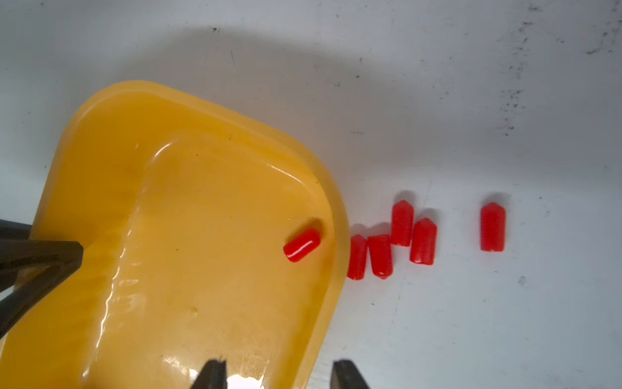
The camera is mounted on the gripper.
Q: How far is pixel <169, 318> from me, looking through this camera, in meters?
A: It's roughly 0.221m from the lens.
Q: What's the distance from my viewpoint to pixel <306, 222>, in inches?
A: Its depth is about 8.2in.
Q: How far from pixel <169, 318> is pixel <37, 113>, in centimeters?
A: Roughly 18.4cm in a straight line.
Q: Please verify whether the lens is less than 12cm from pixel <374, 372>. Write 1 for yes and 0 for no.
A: 0
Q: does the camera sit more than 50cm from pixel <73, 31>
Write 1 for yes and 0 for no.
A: 0
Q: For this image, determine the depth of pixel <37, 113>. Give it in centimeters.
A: Pixel <37, 113> sits about 23.9cm away.
